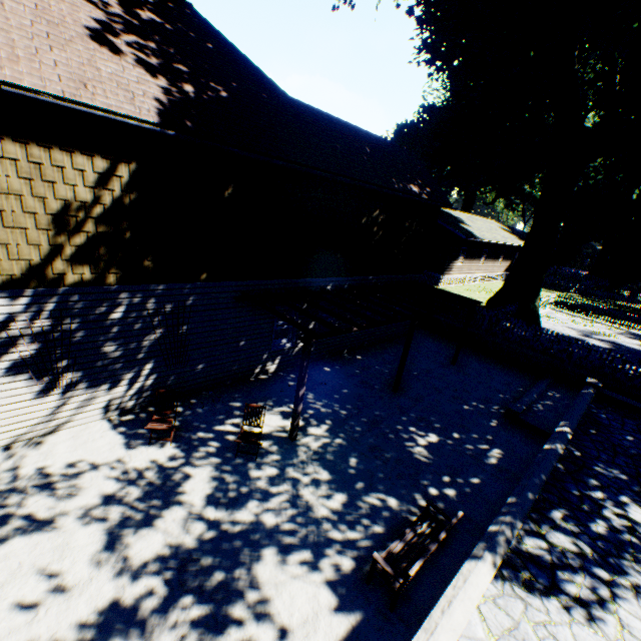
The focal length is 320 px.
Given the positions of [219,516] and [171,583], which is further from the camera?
[219,516]

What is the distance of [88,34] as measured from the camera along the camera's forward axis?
6758mm

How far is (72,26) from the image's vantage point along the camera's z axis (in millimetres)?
6602

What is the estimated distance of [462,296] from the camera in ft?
47.1

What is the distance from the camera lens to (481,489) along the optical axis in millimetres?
8000

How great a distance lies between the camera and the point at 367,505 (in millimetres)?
7027

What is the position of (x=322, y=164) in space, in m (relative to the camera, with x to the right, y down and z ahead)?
(0.05, -4.76, 9.80)

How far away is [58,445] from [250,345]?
5.30 metres

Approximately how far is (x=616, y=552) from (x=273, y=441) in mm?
7124

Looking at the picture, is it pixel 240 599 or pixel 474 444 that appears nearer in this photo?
pixel 240 599

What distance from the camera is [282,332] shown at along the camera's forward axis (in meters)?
15.4

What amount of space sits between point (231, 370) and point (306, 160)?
683cm

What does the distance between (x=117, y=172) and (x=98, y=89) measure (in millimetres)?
1439

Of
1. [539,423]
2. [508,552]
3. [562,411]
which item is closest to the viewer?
[508,552]

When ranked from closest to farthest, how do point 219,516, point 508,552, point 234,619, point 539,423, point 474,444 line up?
point 234,619
point 508,552
point 219,516
point 474,444
point 539,423

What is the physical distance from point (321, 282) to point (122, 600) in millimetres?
9367

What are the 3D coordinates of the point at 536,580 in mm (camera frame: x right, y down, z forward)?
(3393, 4086, 5039)

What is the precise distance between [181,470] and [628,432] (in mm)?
12777

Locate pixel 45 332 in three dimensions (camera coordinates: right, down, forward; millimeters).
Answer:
(-5747, 241, 6699)

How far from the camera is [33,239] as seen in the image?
6.10 metres

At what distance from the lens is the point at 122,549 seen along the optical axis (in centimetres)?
543

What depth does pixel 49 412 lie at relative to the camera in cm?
730

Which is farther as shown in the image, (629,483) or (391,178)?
(391,178)
